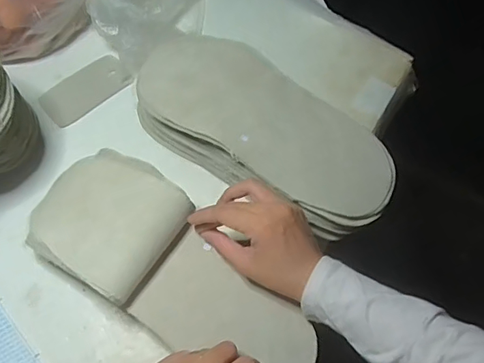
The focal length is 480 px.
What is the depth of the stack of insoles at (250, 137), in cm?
50.5
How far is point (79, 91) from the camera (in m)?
0.554
